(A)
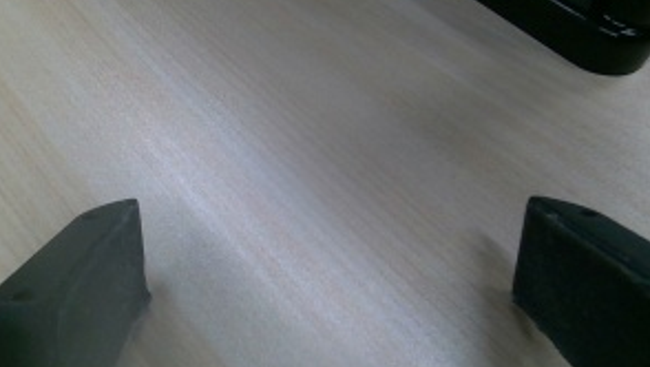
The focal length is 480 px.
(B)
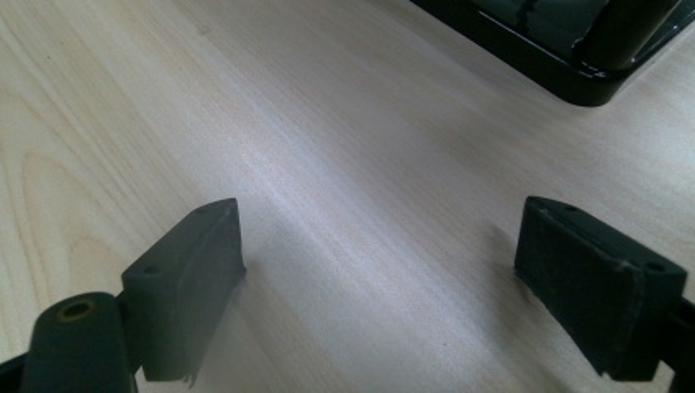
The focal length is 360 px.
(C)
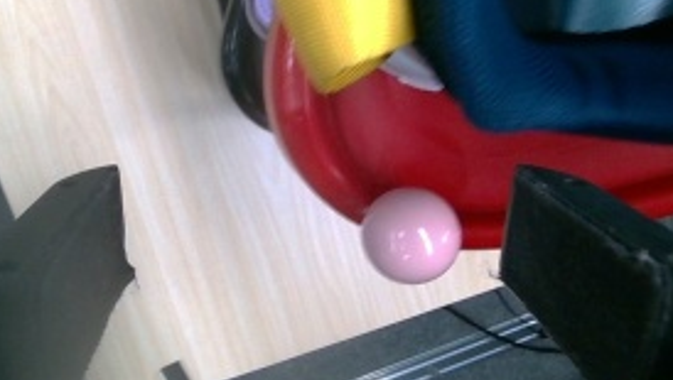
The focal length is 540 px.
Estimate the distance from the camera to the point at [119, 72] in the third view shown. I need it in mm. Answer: 446 mm.
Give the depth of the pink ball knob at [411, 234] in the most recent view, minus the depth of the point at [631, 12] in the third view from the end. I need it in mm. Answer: 42 mm.
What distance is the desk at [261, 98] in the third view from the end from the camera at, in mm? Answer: 129 mm.
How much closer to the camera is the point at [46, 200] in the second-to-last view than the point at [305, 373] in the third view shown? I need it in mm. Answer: 1195 mm.
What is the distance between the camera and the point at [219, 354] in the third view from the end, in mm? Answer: 95 mm.
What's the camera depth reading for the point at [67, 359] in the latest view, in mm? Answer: 73 mm.
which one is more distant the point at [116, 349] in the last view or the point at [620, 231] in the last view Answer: The point at [116, 349] in the last view.
